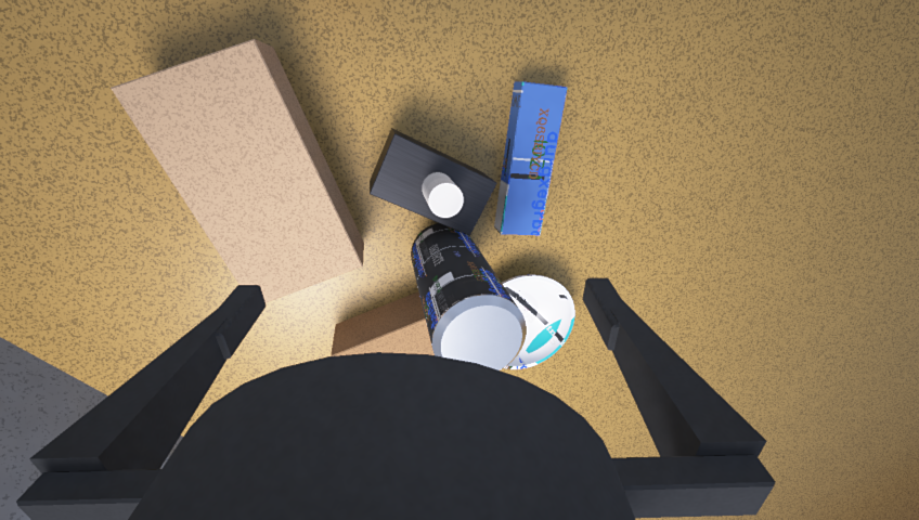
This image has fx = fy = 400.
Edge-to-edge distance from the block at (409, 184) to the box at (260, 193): 2.3 centimeters
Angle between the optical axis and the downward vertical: 26°
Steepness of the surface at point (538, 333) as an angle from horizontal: 32°
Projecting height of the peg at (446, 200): 3.4 centimeters
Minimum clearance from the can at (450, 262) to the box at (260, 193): 3.7 centimeters
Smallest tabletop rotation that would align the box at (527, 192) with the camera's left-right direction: 84°
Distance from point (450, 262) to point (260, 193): 12.3 centimeters
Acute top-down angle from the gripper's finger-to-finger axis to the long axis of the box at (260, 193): 73°
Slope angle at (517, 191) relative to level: 0°
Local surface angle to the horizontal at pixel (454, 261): 90°
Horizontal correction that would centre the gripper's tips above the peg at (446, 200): 2.7 centimeters
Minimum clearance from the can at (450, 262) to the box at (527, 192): 2.2 centimeters
